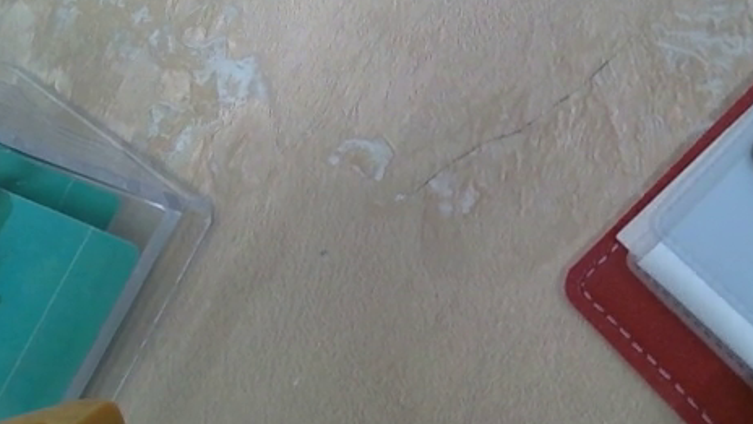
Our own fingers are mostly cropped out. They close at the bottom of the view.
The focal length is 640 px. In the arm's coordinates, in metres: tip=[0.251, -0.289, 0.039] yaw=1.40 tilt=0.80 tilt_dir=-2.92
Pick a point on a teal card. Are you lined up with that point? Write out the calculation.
Teal card: at (38, 281)
Spot straight below the gripper: (482, 411)
Offset right in the picture ≈ -0.091 m
Offset up in the picture ≈ 0.024 m
Picture right, in the arm's axes = (cos(yaw), sin(yaw)) = (cos(1.40), sin(1.40)) = (0.170, 0.985)
Picture up, in the arm's axes = (-sin(yaw), cos(yaw)) = (-0.985, 0.170)
Move = offset right × picture right + offset up × picture up = -0.091 × (0.170, 0.985) + 0.024 × (-0.985, 0.170) = (-0.039, -0.086) m
Target = tip + move = (0.251, -0.289) + (-0.039, -0.086) = (0.212, -0.375) m
Length of the move = √((-0.039)² + (-0.086)²) = 0.094 m
Lined up (within 0.02 m)? 0.094 ≥ 0.02, so no
